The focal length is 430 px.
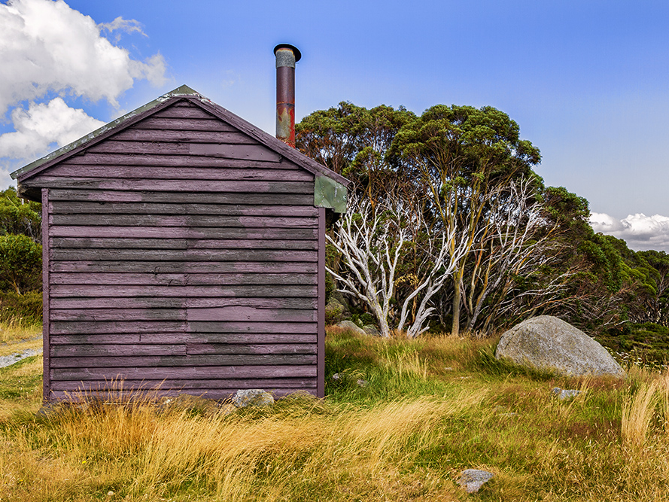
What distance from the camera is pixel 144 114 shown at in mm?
6384

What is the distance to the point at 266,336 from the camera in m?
6.33

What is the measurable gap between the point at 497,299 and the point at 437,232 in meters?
3.67

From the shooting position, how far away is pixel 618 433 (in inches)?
194

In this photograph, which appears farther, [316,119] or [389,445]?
[316,119]

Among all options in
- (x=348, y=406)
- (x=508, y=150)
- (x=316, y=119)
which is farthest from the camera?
(x=316, y=119)

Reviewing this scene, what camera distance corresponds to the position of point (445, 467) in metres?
4.43

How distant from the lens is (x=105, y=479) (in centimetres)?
411

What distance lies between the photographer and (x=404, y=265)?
54.4 feet

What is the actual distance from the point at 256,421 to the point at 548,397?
432cm

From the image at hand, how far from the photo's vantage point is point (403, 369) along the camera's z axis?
312 inches

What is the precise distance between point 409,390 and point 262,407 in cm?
245

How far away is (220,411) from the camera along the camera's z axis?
583 cm

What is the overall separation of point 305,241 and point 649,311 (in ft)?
98.9

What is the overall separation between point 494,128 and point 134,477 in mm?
16412

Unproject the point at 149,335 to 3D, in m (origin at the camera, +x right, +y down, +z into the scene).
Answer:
(-2.67, 1.22, 6.24)

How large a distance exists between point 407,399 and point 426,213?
12.9 metres

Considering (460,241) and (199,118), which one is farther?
(460,241)

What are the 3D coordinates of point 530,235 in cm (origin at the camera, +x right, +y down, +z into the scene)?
(765, -62, 1643)

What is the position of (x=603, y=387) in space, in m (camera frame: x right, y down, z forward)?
(4.49, 2.28, 6.99)

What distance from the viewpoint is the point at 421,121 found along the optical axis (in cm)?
1766

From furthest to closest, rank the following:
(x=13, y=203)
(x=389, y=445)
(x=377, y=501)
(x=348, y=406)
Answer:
(x=13, y=203) > (x=348, y=406) > (x=389, y=445) > (x=377, y=501)
